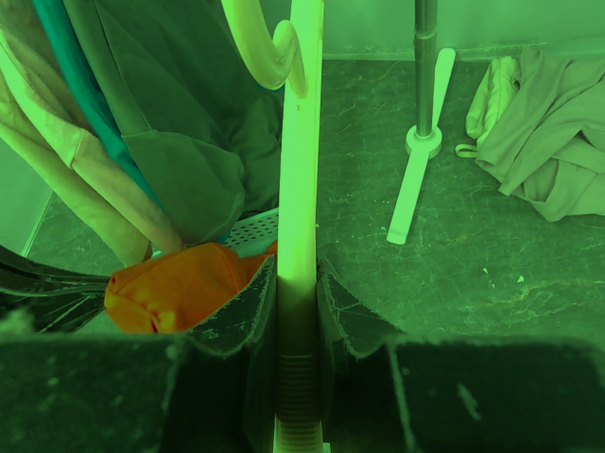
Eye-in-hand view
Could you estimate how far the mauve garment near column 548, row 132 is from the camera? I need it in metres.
0.497 m or so.
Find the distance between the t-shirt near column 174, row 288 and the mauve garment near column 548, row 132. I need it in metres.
Roughly 0.516 m in a straight line.
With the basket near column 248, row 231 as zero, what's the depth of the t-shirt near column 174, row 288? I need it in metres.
Approximately -0.246 m.
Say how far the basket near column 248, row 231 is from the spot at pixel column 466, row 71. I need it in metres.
Close to 0.477 m.
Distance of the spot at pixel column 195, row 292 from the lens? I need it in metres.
Somewhere near 0.369 m.
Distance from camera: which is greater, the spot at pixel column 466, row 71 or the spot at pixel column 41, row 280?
The spot at pixel column 466, row 71 sits farther back.
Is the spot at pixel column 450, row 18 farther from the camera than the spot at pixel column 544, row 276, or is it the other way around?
The spot at pixel column 450, row 18 is deeper.
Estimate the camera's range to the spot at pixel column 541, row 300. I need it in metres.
Close to 0.508 m.
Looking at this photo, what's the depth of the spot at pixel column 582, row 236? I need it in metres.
0.521 m, roughly.
